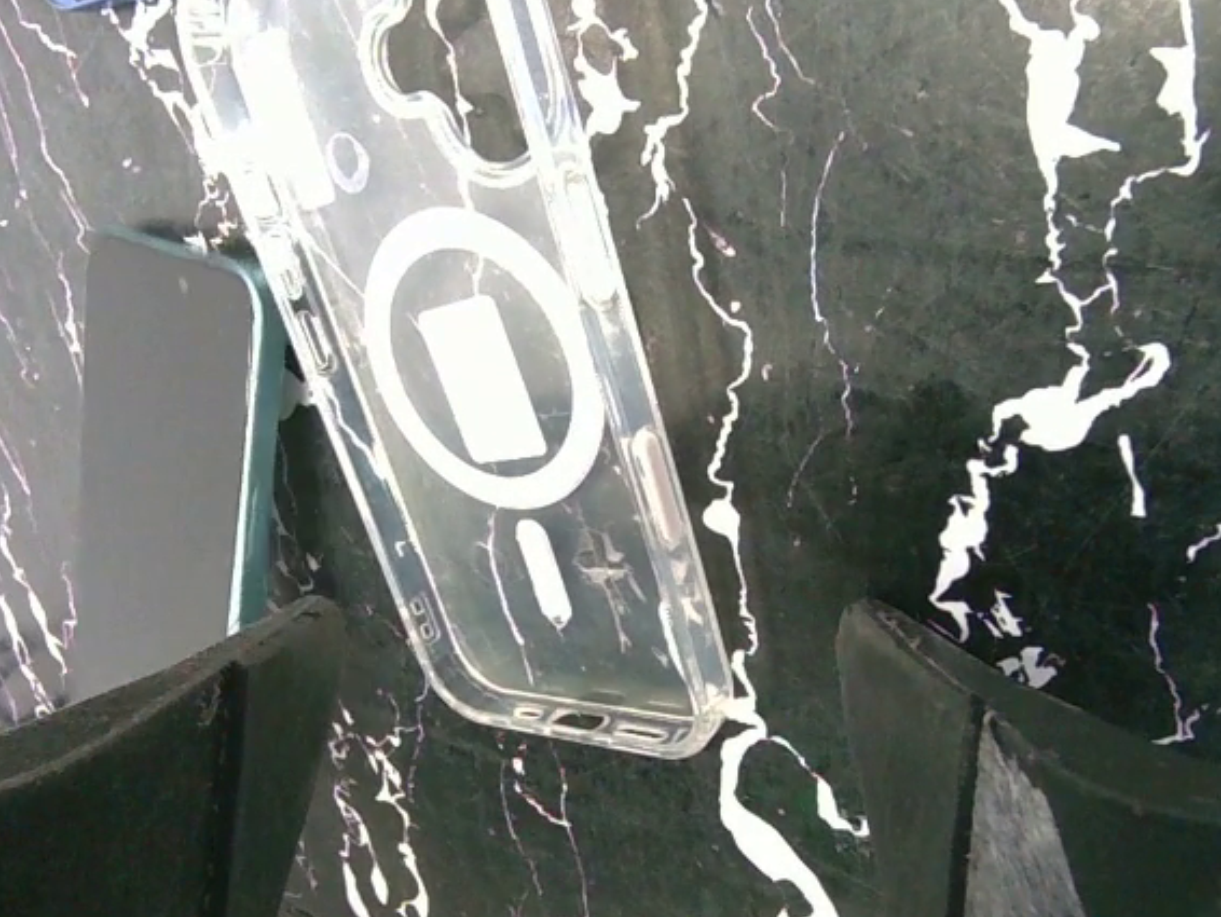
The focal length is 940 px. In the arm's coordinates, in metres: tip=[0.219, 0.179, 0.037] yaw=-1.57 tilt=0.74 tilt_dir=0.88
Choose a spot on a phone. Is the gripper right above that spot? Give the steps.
Phone: at (165, 458)
Spot straight below the gripper: (672, 559)
Gap right in the picture ≈ -0.148 m
Gap up in the picture ≈ -0.010 m (measured in the arm's xy plane; from this camera angle, the point appears above the landing spot)
Picture right, in the arm's axes = (cos(yaw), sin(yaw)) = (cos(-1.57), sin(-1.57)) = (0.001, -1.000)
Picture up, in the arm's axes = (-sin(yaw), cos(yaw)) = (1.000, 0.001)
Move = gap right × picture right + gap up × picture up = -0.148 × (0.001, -1.000) + (-0.010) × (1.000, 0.001) = (-0.010, 0.148) m
New position = tip + move = (0.219, 0.179) + (-0.010, 0.148) = (0.209, 0.327) m
Length of the move = √((-0.010)² + 0.148²) = 0.148 m
Lined up (within 0.02 m)? 0.148 ≥ 0.02, so no
